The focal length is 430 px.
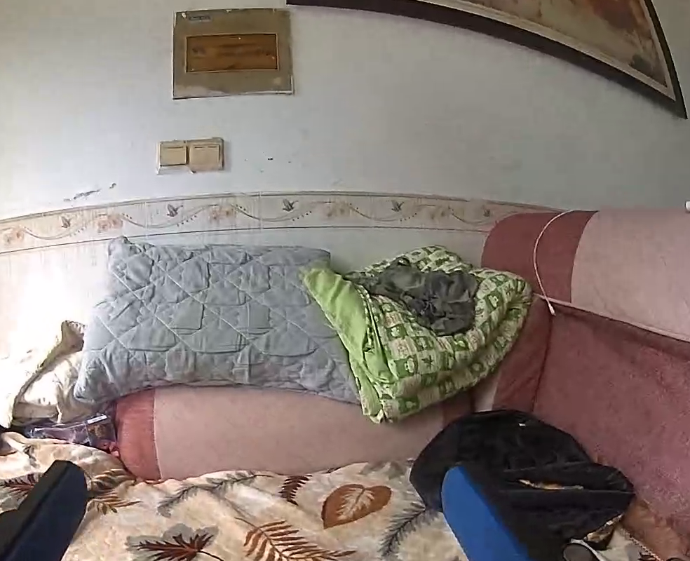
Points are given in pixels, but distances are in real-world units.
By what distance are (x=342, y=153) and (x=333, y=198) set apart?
0.429ft

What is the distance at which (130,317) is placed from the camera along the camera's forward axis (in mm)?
814

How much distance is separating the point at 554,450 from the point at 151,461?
0.809 m

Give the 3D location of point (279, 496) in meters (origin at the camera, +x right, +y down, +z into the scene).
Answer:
(-0.109, 0.389, 0.704)

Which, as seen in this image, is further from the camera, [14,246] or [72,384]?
[14,246]

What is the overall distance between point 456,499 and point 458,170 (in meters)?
1.244

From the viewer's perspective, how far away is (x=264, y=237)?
1.108 metres

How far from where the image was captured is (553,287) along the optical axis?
3.003 feet

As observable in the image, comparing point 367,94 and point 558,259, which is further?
point 367,94

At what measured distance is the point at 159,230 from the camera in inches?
40.92

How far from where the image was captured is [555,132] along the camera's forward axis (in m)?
1.335

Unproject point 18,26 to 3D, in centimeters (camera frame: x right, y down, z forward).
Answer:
(-92.4, -84.8, 87.0)

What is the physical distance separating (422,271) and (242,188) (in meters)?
0.504

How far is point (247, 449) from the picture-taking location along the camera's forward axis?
0.804m

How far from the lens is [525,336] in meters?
0.964

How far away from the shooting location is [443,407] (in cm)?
92.0

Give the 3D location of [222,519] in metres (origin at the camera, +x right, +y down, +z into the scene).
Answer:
(-0.192, 0.394, 0.612)

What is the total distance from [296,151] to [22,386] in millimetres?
892

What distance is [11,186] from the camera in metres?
0.921

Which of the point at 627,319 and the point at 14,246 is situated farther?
the point at 14,246

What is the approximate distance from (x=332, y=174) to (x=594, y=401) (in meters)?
0.854

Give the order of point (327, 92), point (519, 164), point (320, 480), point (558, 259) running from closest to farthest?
point (320, 480)
point (558, 259)
point (327, 92)
point (519, 164)

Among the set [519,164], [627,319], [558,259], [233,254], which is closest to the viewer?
[627,319]
